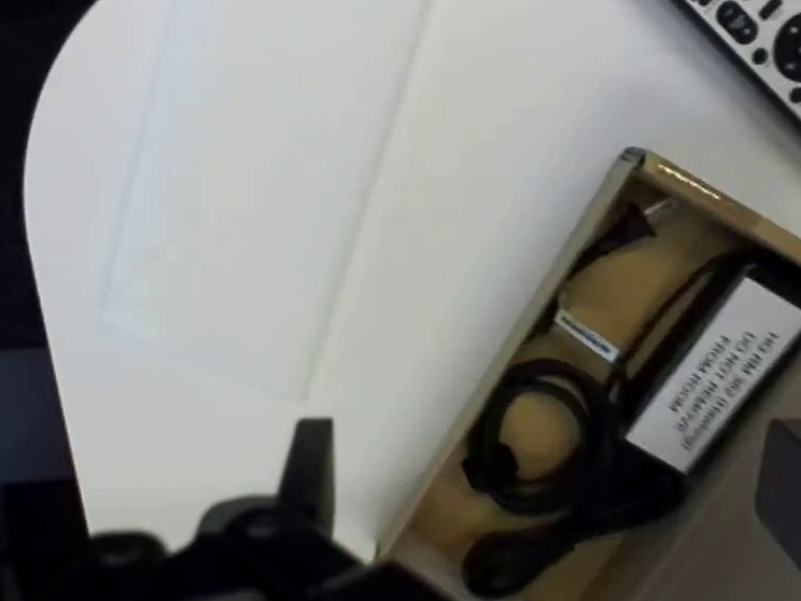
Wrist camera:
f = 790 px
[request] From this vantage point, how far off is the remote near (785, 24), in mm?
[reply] Approx. 352mm
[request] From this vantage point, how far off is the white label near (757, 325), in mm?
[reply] Approx. 376mm
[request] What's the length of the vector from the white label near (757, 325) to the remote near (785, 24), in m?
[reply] Approx. 0.135m
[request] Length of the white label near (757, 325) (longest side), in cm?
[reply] Approx. 9.7cm
